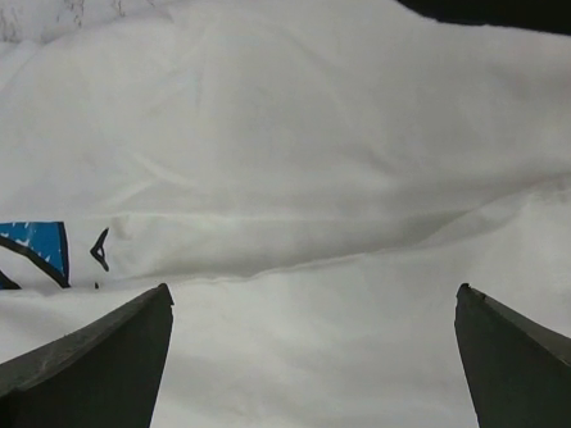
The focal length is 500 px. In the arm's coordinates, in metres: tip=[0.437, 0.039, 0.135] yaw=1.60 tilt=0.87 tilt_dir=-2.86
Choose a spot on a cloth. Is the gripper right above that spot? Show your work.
Cloth: pixel (313, 156)
Going straight down, the gripper lands at: (378, 263)
Gap right in the image ≈ -0.034 m
Gap up in the image ≈ 0.056 m
Image right, in the arm's axes = (cos(yaw), sin(yaw)) = (cos(1.60), sin(1.60)) = (-0.029, 1.000)
Image up, in the arm's axes = (-sin(yaw), cos(yaw)) = (-1.000, -0.029)
Move = gap right × image right + gap up × image up = -0.034 × (-0.029, 1.000) + 0.056 × (-1.000, -0.029) = (-0.055, -0.036) m
Target = tip + move = (0.437, 0.039) + (-0.055, -0.036) = (0.382, 0.003) m
Length of the move = √((-0.055)² + (-0.036)²) = 0.066 m
Lined up (within 0.02 m)? 0.066 ≥ 0.02, so no
